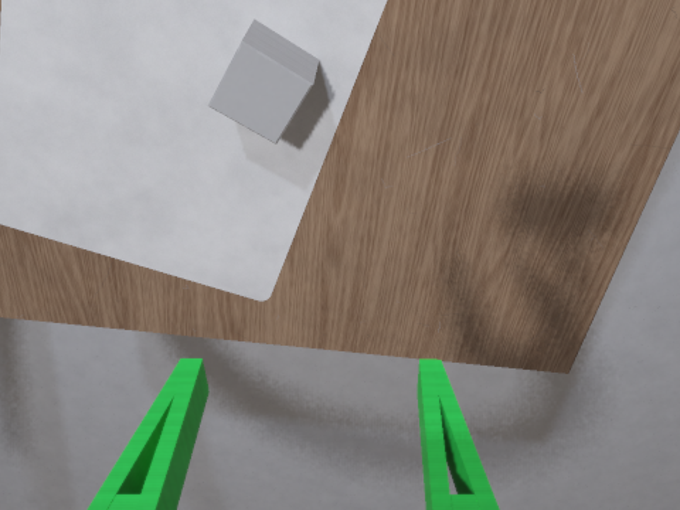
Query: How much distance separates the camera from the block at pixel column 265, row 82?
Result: The z-distance from the camera to the block at pixel column 265, row 82 is 0.376 metres.
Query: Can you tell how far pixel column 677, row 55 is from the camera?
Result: Pixel column 677, row 55 lies at roughly 0.399 metres from the camera.
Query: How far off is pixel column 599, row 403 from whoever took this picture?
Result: The depth of pixel column 599, row 403 is 1.500 metres.
